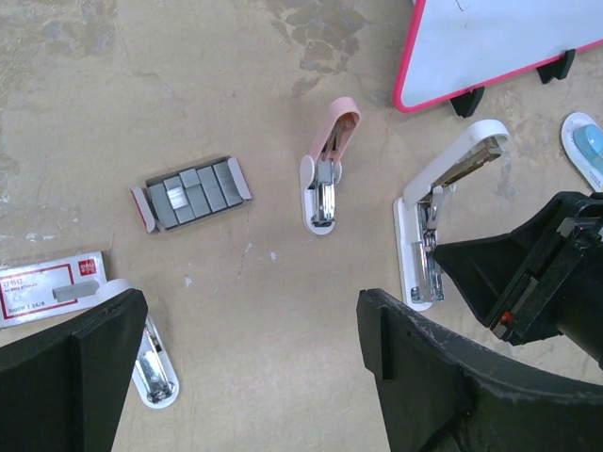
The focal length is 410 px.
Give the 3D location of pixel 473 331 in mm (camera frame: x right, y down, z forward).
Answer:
(168, 104, 405)

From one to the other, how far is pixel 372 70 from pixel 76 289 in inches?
12.51

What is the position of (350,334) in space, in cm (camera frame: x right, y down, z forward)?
(4.2, 9.4, 35.2)

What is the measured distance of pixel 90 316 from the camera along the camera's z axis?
0.348ft

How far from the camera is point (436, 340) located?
3.81 inches

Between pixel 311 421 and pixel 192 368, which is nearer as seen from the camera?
pixel 192 368

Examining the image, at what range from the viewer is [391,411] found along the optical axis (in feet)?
0.38

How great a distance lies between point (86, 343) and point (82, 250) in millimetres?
207

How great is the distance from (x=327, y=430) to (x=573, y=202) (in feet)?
0.81

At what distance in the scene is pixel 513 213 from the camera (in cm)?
44.3

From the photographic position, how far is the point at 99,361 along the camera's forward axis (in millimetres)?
104

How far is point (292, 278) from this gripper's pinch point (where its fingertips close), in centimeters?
19.1

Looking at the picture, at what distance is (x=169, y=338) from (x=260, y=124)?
18.6cm

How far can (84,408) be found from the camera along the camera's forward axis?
3.74 inches

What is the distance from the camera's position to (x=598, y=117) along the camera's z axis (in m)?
0.52

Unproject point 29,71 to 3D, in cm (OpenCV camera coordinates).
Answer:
(-19.3, -11.0, 27.5)

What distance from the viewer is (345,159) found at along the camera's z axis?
1.209 feet

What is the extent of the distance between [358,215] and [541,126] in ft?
0.88

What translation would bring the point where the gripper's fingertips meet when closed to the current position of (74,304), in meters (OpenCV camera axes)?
(-0.133, 0.026, 0.110)

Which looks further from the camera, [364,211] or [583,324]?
[364,211]

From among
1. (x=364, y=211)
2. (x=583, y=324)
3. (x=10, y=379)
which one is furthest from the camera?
(x=364, y=211)

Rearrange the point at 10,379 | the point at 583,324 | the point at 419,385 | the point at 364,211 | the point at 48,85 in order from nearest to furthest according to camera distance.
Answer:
the point at 10,379
the point at 419,385
the point at 583,324
the point at 48,85
the point at 364,211

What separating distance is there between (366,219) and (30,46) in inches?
11.66

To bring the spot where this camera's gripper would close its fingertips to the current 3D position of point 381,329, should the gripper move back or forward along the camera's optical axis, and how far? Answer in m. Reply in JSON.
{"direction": "back", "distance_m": 0.019}

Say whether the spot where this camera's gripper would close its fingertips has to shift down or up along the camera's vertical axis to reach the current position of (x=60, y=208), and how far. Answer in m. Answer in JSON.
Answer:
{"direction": "up", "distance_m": 0.039}

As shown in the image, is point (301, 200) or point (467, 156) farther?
point (301, 200)

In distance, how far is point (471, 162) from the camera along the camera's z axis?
0.30 metres
